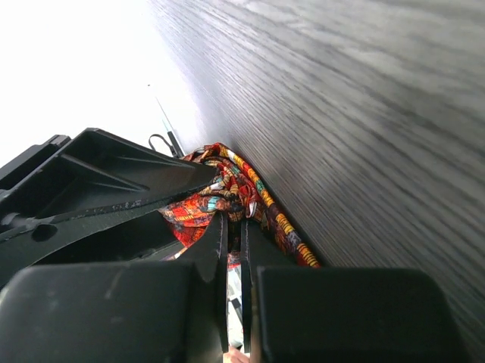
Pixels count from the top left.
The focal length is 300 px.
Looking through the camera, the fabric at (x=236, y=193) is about 13.0 centimeters away.
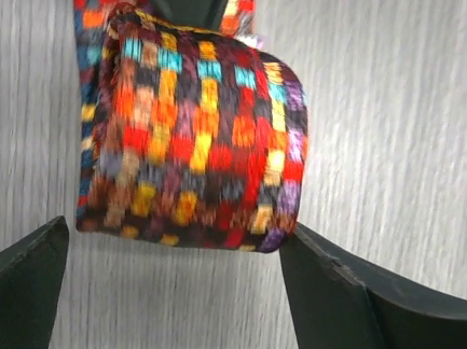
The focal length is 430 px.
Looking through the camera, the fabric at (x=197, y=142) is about 11.2 centimeters away.
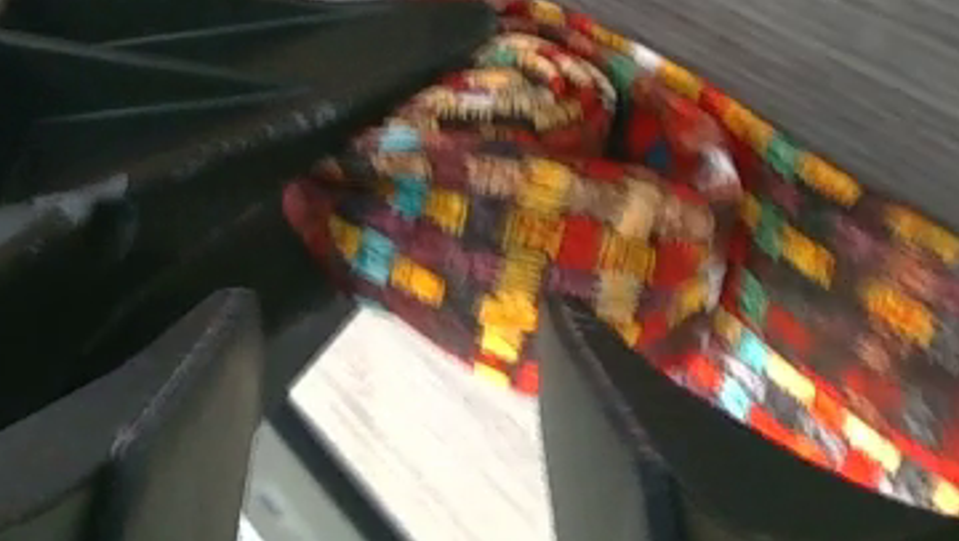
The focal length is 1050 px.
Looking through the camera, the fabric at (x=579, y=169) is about 14.9 centimeters away.
